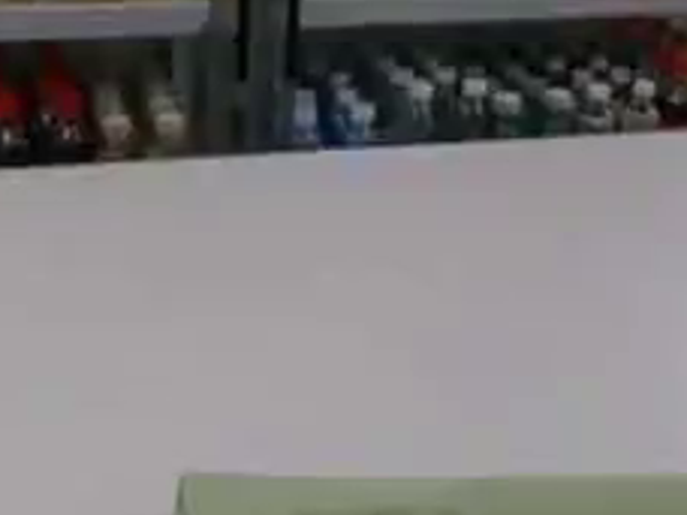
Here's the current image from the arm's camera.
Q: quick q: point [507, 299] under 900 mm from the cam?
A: yes
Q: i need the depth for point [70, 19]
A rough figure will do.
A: About 119 cm.
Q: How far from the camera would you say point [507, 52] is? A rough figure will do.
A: About 169 cm from the camera.
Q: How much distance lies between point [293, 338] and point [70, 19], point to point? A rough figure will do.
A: Estimated: 89 cm.
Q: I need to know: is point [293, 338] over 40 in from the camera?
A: no
